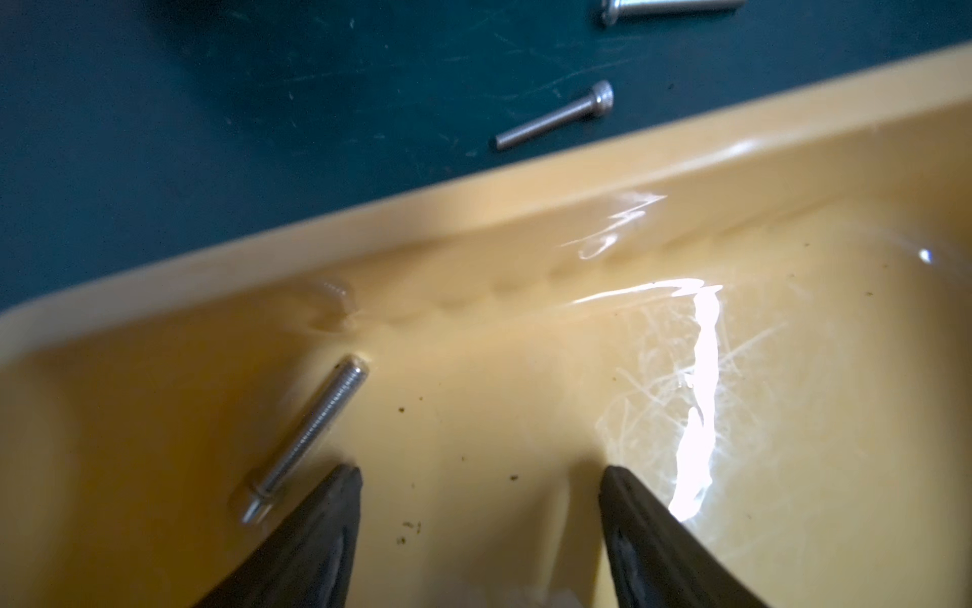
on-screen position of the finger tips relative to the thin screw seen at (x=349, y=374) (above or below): Below
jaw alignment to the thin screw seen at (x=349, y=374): Left by 4 cm and up by 3 cm
